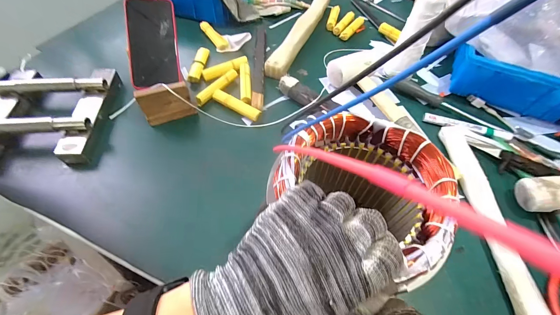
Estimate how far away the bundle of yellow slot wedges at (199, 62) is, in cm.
53.9
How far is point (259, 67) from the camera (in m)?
0.525
